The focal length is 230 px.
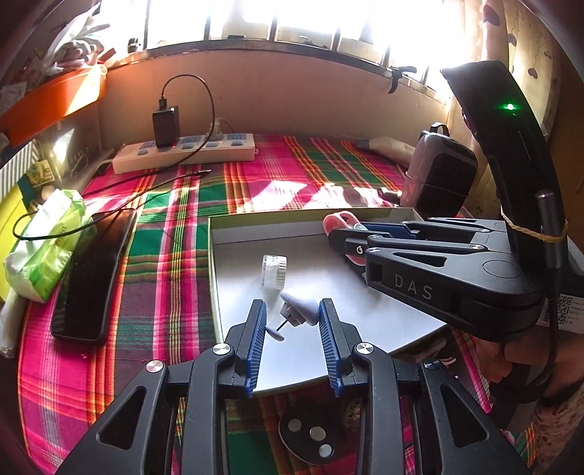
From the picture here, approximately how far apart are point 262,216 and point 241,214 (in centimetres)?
2.0

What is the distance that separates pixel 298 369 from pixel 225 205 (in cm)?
19.3

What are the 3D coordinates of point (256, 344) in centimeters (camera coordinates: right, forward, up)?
(-1.5, 8.7, -4.0)

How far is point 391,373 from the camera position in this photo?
2.45 inches

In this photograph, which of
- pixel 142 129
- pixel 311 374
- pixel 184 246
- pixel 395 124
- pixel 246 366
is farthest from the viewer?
pixel 395 124

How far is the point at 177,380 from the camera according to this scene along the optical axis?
0.06 m

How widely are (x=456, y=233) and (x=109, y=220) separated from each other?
1.085ft

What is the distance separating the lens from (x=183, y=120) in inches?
15.23

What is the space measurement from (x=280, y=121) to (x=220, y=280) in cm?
41.0

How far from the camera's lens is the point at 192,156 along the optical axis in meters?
0.31

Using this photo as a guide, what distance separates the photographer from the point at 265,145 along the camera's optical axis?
40.5 centimetres

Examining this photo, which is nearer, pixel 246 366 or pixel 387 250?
pixel 246 366

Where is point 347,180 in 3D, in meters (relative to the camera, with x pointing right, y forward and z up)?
(0.091, 0.349, 0.111)

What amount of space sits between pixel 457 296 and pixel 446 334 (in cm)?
16.8

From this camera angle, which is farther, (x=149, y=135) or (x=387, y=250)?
(x=149, y=135)

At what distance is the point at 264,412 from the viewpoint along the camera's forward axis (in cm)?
12.0

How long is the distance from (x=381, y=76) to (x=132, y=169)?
0.57 metres

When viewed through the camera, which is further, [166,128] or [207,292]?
[166,128]

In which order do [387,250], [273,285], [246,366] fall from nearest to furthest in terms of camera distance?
[246,366], [387,250], [273,285]

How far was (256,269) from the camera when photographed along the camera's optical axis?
198 millimetres

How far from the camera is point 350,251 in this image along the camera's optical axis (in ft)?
0.49

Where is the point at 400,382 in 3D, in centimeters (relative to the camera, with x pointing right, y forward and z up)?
(3.8, 6.2, -4.7)

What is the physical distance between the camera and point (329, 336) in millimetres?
86
